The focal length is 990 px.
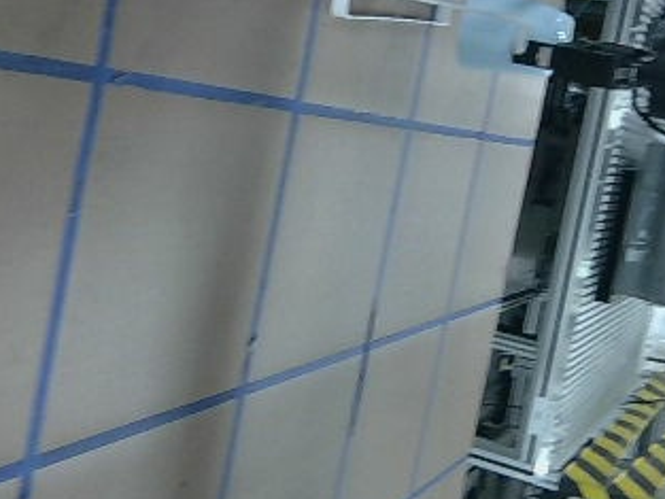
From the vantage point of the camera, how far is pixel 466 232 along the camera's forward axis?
1.265m

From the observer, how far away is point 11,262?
0.574m

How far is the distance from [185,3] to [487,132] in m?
0.667

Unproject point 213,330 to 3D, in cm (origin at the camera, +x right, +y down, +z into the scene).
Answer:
(-9.1, 6.2, 78.1)

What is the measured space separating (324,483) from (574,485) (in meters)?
1.077

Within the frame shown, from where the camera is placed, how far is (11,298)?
581 millimetres

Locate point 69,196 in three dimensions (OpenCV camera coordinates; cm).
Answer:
(-15.6, -3.2, 60.3)

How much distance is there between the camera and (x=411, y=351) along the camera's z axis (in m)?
1.179

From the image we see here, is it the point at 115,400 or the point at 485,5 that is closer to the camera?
the point at 115,400

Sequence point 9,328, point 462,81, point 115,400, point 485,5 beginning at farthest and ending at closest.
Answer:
point 462,81 → point 485,5 → point 115,400 → point 9,328

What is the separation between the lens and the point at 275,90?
77.7 cm

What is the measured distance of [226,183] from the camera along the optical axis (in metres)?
0.748

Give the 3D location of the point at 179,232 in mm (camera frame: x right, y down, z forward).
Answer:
(-107, -13, 710)

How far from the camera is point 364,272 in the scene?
1009 mm

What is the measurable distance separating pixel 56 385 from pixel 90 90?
18.4 cm

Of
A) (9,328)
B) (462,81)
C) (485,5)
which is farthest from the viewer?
(462,81)

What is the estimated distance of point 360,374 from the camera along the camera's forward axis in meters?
1.057

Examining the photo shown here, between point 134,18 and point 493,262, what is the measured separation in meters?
0.875

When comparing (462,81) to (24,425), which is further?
(462,81)

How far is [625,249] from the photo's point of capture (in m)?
1.990

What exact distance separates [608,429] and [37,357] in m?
1.893

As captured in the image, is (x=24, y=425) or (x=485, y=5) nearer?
(x=24, y=425)

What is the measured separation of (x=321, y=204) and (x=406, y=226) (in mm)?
208
